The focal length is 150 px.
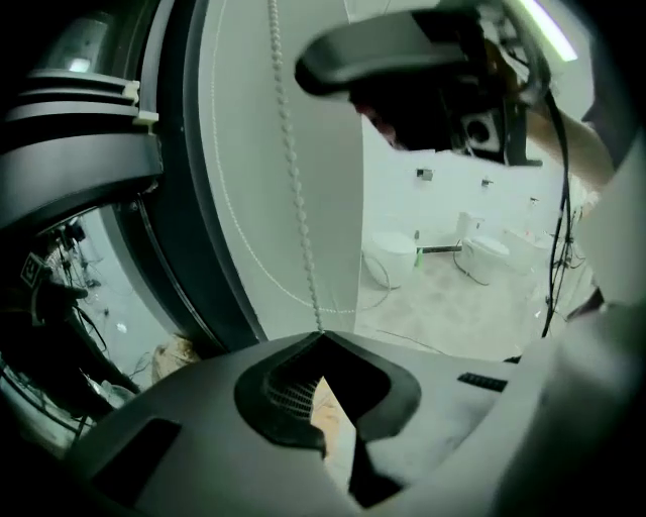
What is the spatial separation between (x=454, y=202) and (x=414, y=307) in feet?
5.28

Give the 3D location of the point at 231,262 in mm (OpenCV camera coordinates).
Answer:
(-173, 7, 266)

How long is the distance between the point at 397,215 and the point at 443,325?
54.78 inches

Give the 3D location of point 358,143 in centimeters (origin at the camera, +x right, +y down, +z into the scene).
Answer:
(4.8, -15.2, 17.0)

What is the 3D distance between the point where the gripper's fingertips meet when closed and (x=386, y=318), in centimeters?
146.4

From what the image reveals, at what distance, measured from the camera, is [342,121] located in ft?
0.51

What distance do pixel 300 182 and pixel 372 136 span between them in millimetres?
1814

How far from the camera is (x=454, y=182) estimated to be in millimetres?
1540

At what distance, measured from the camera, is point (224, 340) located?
0.36m

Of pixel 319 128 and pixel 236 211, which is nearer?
pixel 319 128

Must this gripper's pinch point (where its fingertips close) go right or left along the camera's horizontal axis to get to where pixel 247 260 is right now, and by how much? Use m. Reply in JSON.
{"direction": "left", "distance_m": 0.149}

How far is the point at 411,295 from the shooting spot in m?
1.51

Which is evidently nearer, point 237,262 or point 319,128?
point 319,128

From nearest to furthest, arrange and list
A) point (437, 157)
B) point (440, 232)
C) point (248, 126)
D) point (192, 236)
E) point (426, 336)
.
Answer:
point (248, 126) < point (192, 236) < point (426, 336) < point (437, 157) < point (440, 232)

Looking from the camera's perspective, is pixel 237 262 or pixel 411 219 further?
pixel 411 219

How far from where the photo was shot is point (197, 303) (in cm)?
28.9

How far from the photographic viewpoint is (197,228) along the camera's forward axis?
0.654ft

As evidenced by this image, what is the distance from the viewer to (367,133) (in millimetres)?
1365

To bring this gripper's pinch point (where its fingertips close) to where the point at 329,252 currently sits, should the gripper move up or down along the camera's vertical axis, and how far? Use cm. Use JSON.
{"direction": "up", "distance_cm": 6.3}

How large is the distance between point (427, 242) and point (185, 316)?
2594 millimetres

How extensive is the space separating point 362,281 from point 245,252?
5.160ft

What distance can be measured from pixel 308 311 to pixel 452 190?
2.44 m

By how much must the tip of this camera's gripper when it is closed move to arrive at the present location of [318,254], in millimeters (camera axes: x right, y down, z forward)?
(-14, -60, 152)

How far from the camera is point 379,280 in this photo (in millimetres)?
1617

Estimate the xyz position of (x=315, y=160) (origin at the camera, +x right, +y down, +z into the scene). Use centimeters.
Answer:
(-0.9, -13.4, 18.5)

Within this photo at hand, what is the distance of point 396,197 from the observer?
171.8cm

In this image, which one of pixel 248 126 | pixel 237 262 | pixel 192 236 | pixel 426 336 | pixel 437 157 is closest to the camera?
pixel 248 126
